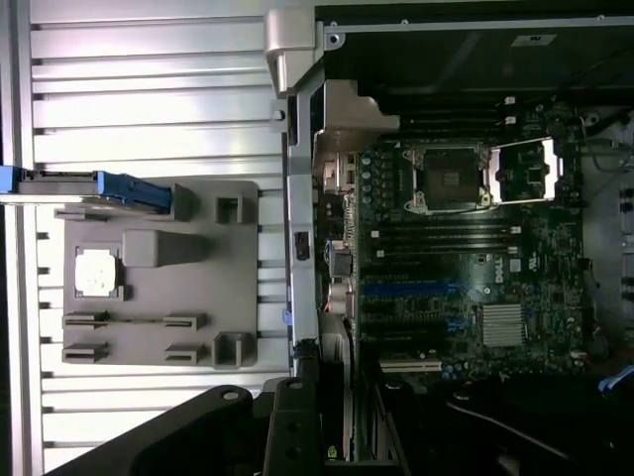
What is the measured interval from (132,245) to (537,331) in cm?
40.7

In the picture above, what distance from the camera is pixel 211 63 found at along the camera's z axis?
1.435ft

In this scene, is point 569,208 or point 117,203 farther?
point 569,208

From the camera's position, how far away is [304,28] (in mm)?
268

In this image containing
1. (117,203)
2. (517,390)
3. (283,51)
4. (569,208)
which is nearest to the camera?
(283,51)

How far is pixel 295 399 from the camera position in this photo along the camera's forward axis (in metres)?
0.101

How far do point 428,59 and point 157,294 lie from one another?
36.2 cm

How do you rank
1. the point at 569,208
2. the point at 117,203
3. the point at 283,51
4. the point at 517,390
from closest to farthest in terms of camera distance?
the point at 283,51 → the point at 117,203 → the point at 517,390 → the point at 569,208

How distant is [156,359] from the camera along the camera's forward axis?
1.411 feet

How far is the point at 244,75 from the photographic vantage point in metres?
0.437

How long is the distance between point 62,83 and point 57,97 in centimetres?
1.7

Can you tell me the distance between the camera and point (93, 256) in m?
0.418

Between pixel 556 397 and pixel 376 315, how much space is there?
185 millimetres

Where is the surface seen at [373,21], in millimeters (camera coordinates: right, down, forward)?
(40, -154, 269)

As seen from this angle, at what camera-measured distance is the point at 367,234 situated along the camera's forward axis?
41.2 centimetres

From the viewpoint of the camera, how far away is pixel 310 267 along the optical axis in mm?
269

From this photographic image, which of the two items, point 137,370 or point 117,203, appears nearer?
point 117,203

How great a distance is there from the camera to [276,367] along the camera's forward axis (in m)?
0.433

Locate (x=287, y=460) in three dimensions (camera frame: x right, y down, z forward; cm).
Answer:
(-0.5, 4.1, 7.3)

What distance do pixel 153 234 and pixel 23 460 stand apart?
360 millimetres

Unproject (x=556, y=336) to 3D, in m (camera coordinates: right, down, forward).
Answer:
(0.258, 0.101, 0.415)

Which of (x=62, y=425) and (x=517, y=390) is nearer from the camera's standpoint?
(x=517, y=390)

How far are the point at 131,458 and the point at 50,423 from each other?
1.591ft
